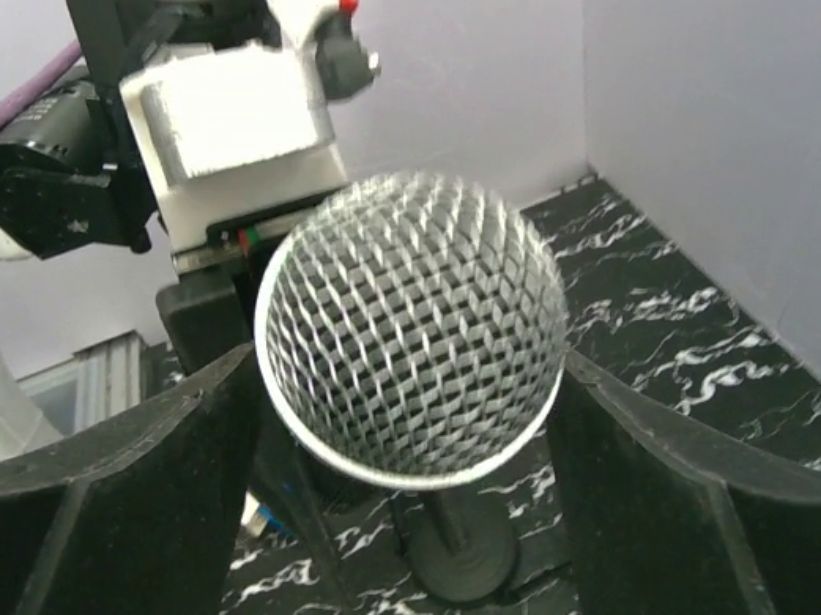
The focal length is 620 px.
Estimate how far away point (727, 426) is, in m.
0.634
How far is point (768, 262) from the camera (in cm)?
67.2
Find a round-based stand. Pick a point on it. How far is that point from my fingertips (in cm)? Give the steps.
Where the fingertips would meet: pixel (402, 358), depth ≈ 14.9 cm
Round-based stand: pixel (462, 546), depth ≈ 58.4 cm
Ahead = object depth − fingertip depth = 58.4 − 14.9 = 43.5 cm
Right of the fingertips ≈ 5.2 cm
Down from the fingertips ≈ 23.7 cm
Straight-line distance = √(ahead² + right² + down²) = √(43.5² + 5.2² + 23.7²) = 49.8 cm
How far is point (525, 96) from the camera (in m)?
0.877
